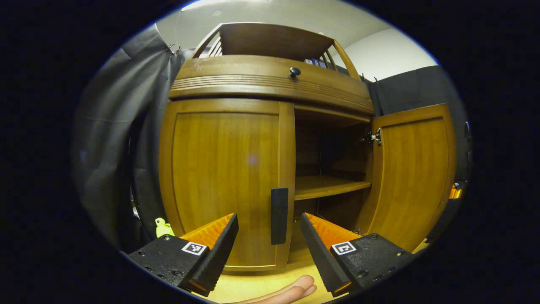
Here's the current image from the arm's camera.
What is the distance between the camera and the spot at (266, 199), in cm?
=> About 24.4 centimeters
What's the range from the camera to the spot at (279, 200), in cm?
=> About 21.7 centimeters
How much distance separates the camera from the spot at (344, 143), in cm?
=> About 45.2 centimeters
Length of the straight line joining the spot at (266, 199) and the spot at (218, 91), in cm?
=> About 25.4 centimeters
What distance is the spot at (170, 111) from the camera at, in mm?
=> About 203 millimeters
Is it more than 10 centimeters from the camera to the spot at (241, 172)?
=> Yes
